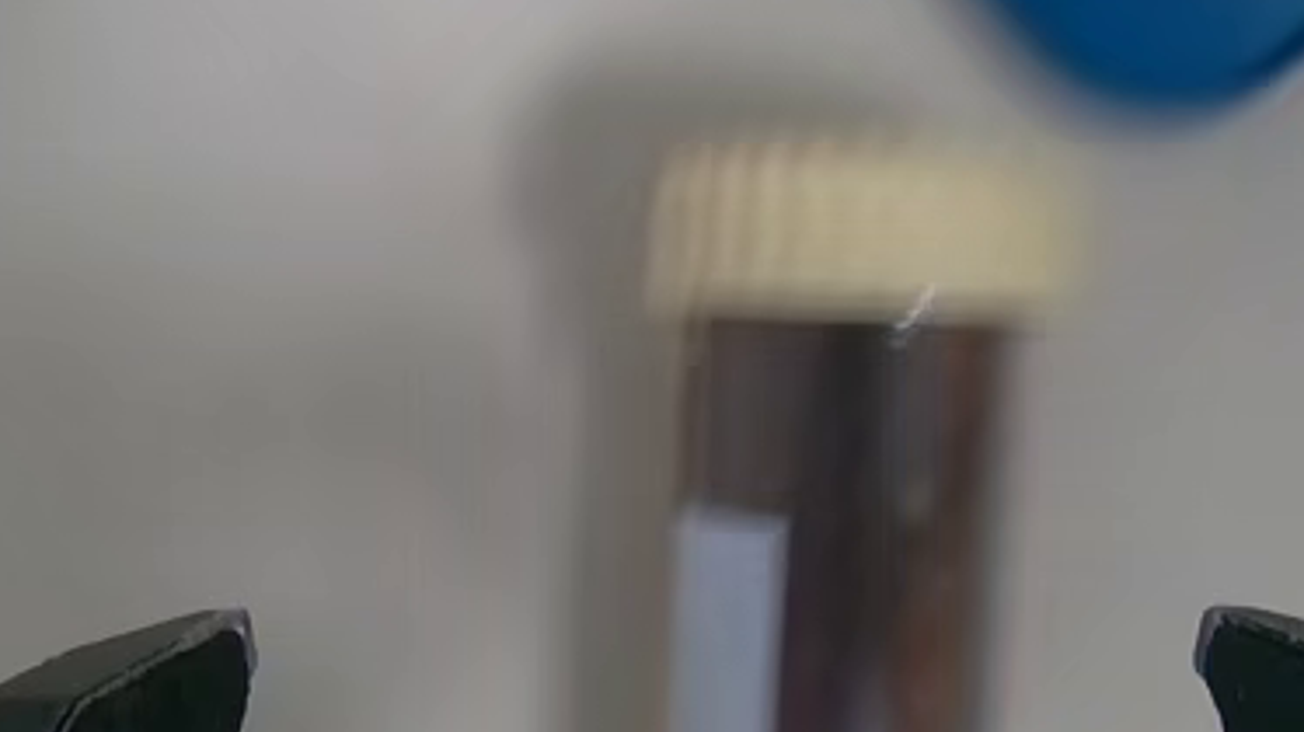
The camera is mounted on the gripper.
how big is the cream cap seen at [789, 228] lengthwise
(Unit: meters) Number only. 0.034
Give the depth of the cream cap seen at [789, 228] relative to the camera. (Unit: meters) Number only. 0.107
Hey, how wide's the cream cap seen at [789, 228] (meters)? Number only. 0.014
